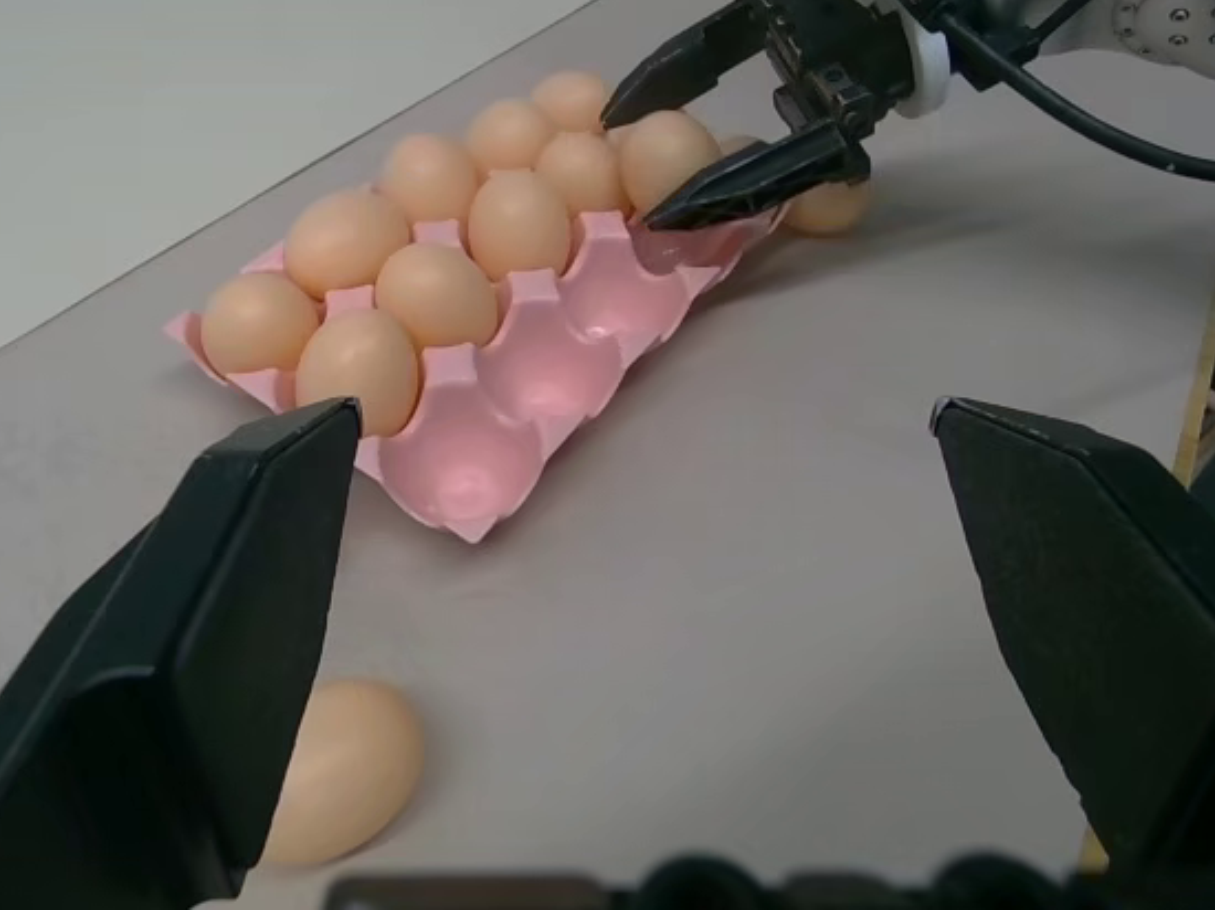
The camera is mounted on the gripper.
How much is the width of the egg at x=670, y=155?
About 37 mm.

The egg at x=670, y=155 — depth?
The camera is 326 mm from the egg at x=670, y=155.

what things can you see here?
eggs, a pink egg tray, black robot grippers, a cable and a grey tabletop

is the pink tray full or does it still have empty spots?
it's only partly full, with some empty spots along one side.

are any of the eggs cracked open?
no, none that i can see

